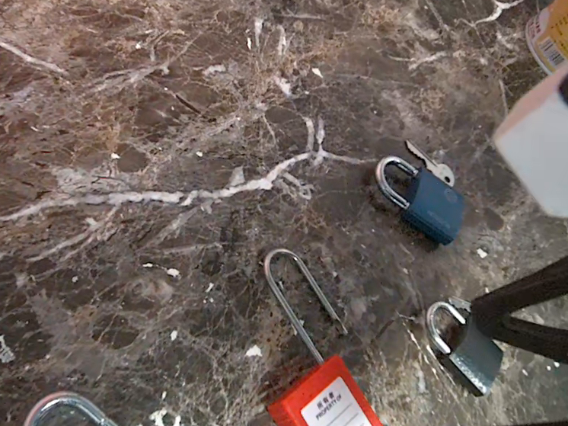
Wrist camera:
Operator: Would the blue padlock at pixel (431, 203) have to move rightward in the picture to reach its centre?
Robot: no
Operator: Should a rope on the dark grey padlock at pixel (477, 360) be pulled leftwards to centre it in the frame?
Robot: yes
